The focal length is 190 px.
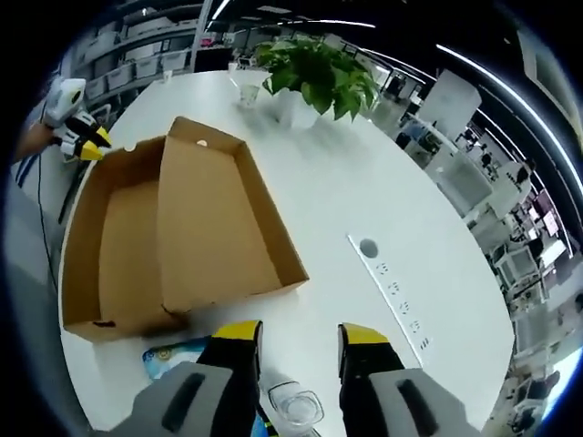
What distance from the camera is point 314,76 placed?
1.198ft

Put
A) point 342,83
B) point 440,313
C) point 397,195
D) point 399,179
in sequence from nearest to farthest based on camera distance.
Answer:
point 440,313 → point 342,83 → point 397,195 → point 399,179

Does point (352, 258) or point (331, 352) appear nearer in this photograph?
point (331, 352)

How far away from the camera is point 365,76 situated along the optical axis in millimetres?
365

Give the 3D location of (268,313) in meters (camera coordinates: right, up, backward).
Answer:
(-0.041, -0.102, -0.229)

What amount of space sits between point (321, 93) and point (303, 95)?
0.053 m

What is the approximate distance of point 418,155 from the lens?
3.327 meters

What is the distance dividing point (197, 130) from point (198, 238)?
0.221 metres

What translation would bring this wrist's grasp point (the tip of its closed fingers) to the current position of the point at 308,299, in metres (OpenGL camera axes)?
(-0.001, -0.036, -0.127)

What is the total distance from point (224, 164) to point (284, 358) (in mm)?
325

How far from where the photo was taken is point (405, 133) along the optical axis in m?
3.122

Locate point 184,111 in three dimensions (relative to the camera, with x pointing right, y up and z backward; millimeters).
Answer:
(-397, 418, -469)

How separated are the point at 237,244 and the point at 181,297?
0.353 ft

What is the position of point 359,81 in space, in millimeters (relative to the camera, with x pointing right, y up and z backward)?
(153, 398, -368)

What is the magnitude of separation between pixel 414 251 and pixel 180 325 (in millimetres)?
444

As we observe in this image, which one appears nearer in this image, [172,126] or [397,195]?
[172,126]

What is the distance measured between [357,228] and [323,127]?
0.441 m

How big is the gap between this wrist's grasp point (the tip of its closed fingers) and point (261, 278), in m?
0.119

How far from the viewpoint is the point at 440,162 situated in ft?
6.619

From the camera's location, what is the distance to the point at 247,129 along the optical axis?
0.465 metres

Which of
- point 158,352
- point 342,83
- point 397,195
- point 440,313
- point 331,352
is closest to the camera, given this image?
point 158,352

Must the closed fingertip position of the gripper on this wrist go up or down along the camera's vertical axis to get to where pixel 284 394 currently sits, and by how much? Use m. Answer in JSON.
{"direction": "down", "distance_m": 0.060}

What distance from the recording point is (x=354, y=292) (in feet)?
0.920

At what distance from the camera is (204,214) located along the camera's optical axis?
0.716 feet

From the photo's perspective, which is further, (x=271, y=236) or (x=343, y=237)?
(x=343, y=237)

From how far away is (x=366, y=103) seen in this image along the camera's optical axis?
16.52 inches

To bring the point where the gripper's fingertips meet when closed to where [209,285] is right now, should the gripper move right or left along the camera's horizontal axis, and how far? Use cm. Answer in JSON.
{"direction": "left", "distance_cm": 10.0}
